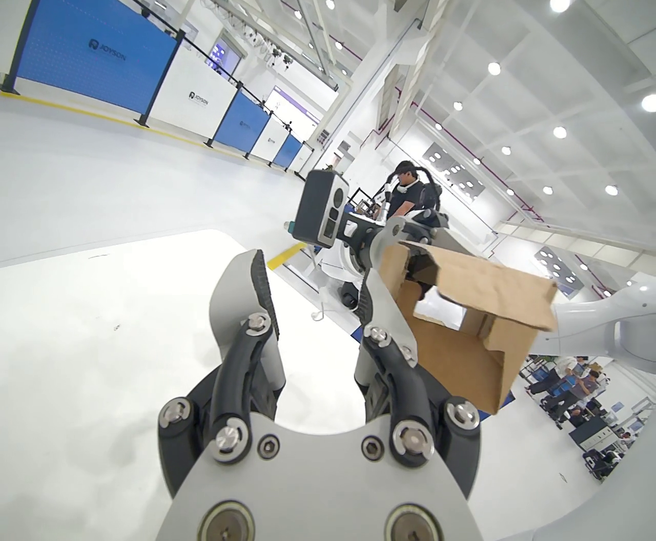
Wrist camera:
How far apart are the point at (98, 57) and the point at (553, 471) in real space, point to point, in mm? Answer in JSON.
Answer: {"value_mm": 7498}
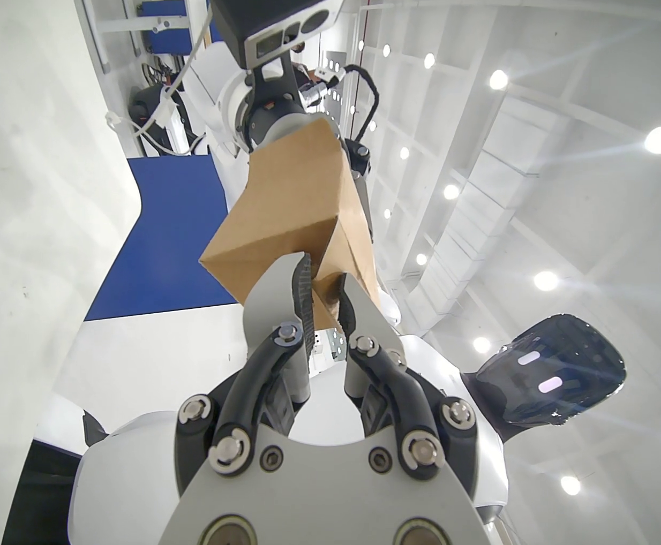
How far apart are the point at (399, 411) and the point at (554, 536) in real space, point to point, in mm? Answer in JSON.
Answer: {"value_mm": 6244}
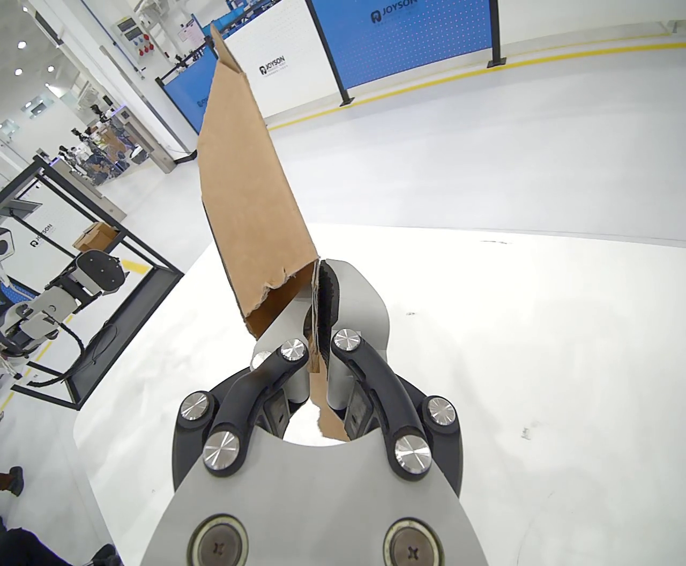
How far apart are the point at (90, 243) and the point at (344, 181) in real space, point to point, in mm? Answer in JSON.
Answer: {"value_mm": 1528}
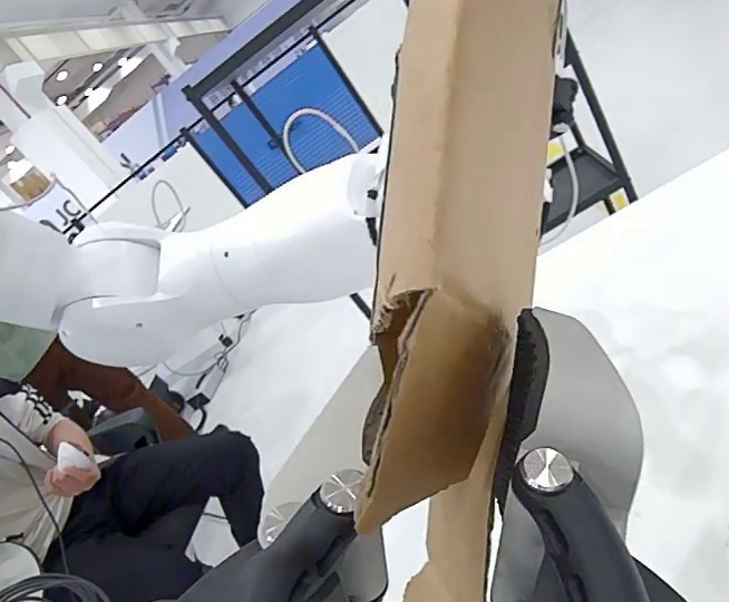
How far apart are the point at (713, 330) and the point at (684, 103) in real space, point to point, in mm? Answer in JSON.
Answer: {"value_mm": 2214}
